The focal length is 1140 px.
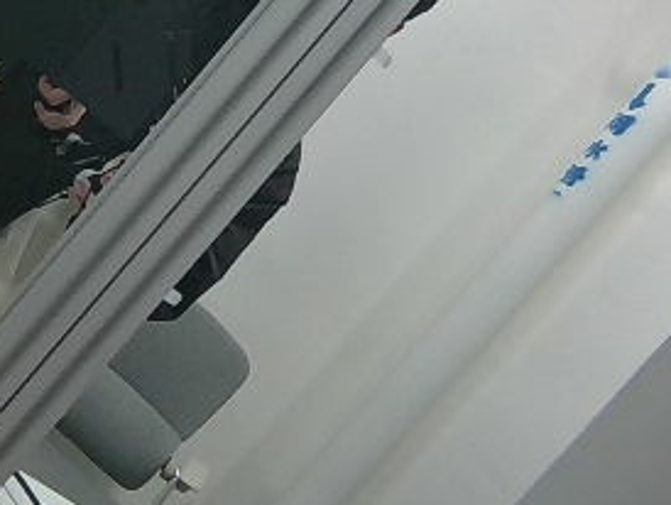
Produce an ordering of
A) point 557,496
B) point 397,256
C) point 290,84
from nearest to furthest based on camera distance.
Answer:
point 290,84 < point 557,496 < point 397,256

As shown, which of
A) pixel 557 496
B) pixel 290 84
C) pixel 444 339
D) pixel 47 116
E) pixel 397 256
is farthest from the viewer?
pixel 397 256

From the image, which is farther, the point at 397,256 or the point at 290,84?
the point at 397,256

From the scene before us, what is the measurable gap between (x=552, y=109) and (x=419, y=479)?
0.953 meters

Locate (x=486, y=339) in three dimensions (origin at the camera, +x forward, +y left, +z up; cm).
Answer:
(264.9, -33.4, -19.5)

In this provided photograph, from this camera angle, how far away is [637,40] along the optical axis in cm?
287.4

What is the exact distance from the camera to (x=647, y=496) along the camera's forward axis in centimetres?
253.4

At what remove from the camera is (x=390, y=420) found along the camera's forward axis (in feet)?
8.727

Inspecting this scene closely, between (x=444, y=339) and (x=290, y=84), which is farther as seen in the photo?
(x=444, y=339)

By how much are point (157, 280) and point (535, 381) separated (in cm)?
201.4

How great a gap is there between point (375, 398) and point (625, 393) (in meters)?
0.567

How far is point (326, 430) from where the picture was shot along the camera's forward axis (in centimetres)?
296.2

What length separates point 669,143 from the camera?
2.655m

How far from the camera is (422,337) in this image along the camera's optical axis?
2.915m

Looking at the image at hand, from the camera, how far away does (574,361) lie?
8.242 ft

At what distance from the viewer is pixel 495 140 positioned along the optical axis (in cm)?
284.2

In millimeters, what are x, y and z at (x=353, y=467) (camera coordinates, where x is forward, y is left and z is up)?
(2673, -39, -492)

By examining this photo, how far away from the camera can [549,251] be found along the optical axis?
2610 millimetres

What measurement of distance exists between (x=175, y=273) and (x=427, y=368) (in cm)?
205.4

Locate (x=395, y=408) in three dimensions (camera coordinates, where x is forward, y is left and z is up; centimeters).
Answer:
(265.8, -13.3, -35.4)

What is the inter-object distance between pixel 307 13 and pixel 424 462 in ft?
6.955

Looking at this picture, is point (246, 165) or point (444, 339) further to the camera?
point (444, 339)

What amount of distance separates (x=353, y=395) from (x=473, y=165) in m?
0.656
